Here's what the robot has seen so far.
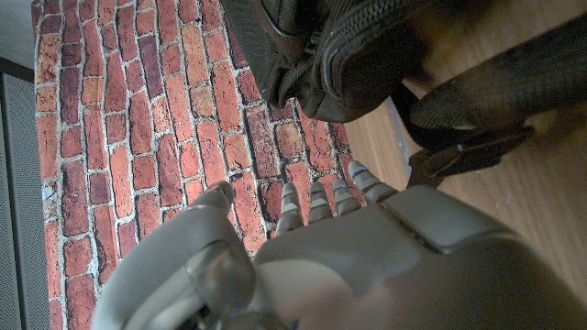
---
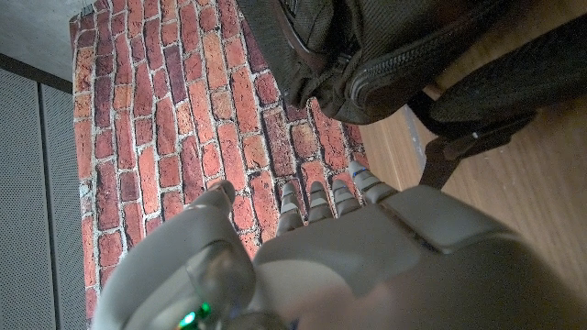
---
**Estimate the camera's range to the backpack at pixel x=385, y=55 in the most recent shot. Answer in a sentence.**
Seen from the camera, the backpack at pixel x=385, y=55 in the most recent shot lies at a depth of 0.113 metres.

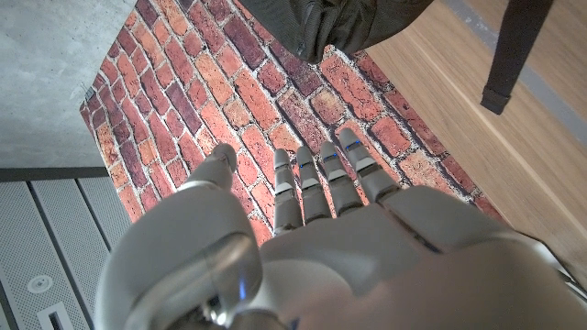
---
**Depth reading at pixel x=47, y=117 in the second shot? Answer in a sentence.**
The depth of pixel x=47, y=117 in the second shot is 1.158 metres.

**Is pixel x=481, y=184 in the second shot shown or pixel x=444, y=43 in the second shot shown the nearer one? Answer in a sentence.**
Of pixel x=444, y=43 in the second shot shown and pixel x=481, y=184 in the second shot shown, the one nearer the lens is pixel x=444, y=43 in the second shot shown.

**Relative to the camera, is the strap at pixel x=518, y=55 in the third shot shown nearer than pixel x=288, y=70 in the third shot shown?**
Yes

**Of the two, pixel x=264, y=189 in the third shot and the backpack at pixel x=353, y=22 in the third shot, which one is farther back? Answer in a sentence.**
Between pixel x=264, y=189 in the third shot and the backpack at pixel x=353, y=22 in the third shot, the greater distance from the camera belongs to pixel x=264, y=189 in the third shot.

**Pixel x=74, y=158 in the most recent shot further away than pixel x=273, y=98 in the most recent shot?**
Yes

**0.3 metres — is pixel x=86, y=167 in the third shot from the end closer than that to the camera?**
No

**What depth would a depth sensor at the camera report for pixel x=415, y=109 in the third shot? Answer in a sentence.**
Pixel x=415, y=109 in the third shot has a depth from the camera of 0.448 metres.

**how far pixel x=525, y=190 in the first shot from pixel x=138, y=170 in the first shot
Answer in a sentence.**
Pixel x=525, y=190 in the first shot and pixel x=138, y=170 in the first shot are 0.702 metres apart.

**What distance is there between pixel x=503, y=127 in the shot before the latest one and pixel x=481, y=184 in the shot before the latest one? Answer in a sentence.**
As the crow flies, pixel x=503, y=127 in the shot before the latest one to pixel x=481, y=184 in the shot before the latest one is 0.089 metres.

